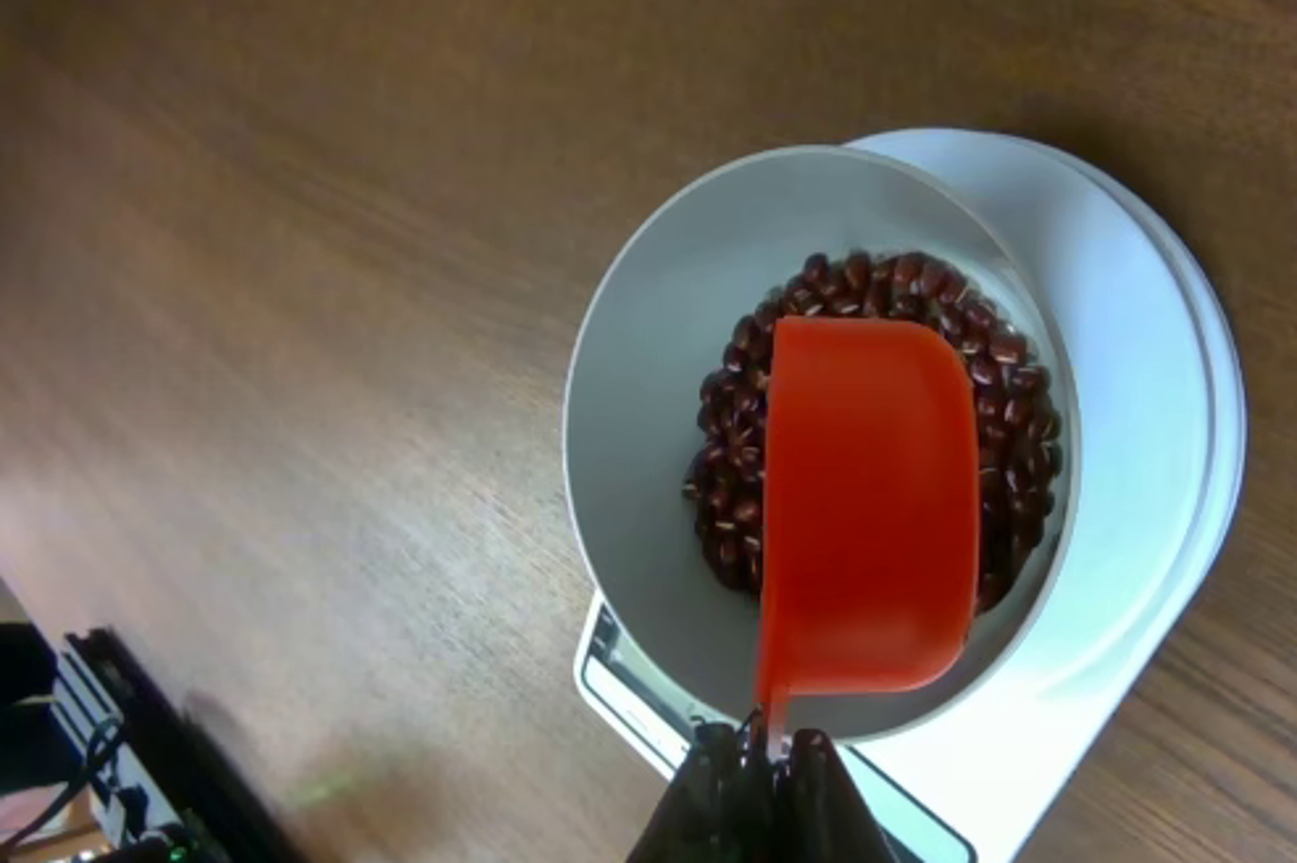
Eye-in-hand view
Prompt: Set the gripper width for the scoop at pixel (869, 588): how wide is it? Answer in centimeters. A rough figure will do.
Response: 3 centimeters

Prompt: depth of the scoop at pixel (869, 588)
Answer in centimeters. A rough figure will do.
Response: 13 centimeters

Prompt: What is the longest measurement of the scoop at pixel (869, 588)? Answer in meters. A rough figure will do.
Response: 0.06 meters

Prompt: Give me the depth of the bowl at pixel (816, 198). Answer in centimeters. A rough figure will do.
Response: 18 centimeters

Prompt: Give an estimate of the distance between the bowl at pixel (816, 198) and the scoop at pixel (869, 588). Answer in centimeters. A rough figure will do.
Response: 10 centimeters

